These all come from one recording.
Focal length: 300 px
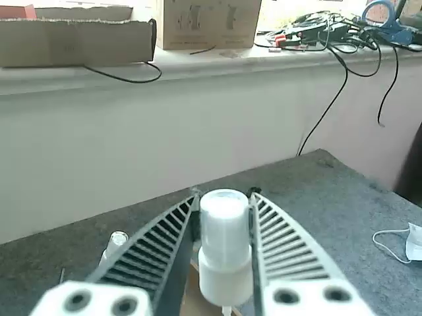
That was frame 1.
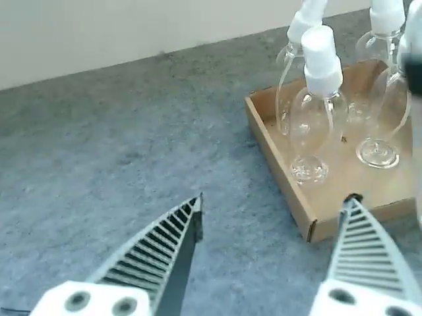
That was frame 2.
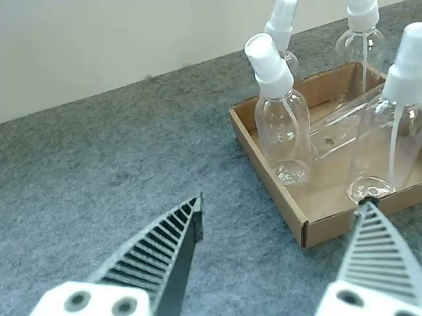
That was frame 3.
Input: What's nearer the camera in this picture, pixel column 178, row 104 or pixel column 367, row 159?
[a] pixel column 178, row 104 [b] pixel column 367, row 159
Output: [b]
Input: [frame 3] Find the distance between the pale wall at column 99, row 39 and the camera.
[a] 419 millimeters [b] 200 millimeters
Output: [a]
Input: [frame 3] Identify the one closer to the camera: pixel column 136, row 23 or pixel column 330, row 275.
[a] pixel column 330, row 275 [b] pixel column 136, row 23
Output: [a]
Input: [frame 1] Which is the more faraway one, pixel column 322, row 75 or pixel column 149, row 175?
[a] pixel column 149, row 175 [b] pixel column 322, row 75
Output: [b]
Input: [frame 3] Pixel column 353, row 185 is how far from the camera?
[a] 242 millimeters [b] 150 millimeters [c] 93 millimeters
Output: [a]
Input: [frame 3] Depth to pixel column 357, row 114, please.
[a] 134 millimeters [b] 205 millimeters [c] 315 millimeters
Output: [c]
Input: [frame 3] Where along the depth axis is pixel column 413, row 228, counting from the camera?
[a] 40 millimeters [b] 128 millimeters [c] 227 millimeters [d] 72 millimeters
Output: [c]
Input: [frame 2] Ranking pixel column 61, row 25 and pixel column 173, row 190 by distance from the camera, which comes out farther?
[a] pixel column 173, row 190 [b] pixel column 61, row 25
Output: [b]
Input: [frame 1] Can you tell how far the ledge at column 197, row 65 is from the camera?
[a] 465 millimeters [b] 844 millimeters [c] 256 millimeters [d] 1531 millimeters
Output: [a]
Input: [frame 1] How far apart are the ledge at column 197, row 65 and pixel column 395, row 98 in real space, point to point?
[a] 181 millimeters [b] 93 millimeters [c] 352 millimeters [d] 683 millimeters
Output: [d]
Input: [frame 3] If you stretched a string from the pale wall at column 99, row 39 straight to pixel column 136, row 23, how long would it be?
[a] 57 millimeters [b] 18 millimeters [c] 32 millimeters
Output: [a]
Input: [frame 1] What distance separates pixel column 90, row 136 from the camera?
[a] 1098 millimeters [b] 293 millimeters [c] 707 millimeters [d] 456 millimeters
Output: [d]
